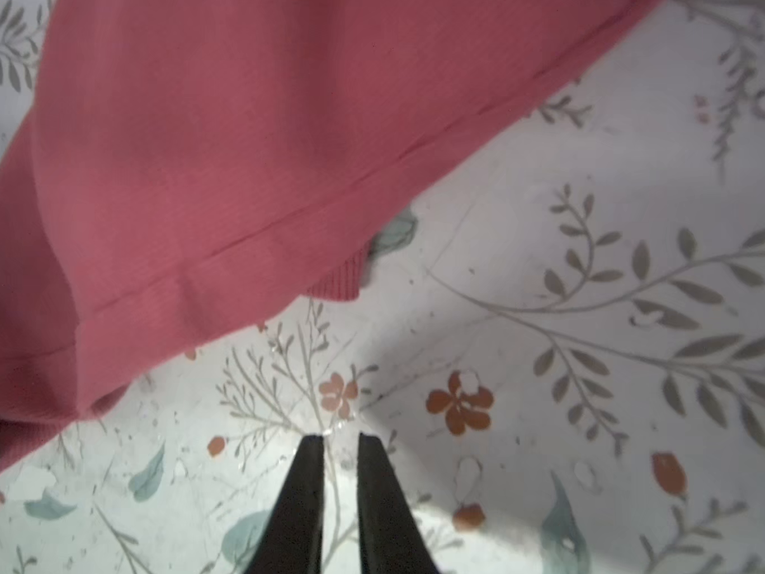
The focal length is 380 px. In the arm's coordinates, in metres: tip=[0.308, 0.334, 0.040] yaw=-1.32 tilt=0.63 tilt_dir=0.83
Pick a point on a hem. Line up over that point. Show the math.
Hem: at (310, 245)
Spot straight below the gripper: (362, 426)
Offset right in the image ≈ -0.007 m
Offset up in the image ≈ 0.050 m
Image right, in the arm's axes = (cos(yaw), sin(yaw)) = (cos(-1.32), sin(-1.32)) = (0.248, -0.969)
Image up, in the arm's axes = (-sin(yaw), cos(yaw)) = (0.969, 0.248)
Move = offset right × image right + offset up × image up = -0.007 × (0.248, -0.969) + 0.050 × (0.969, 0.248) = (0.047, 0.019) m
New position = tip + move = (0.308, 0.334) + (0.047, 0.019) = (0.355, 0.353) m
Distance to move = √(0.047² + 0.019²) = 0.051 m
Lined up already (within 0.02 m)? 0.051 ≥ 0.02, so no
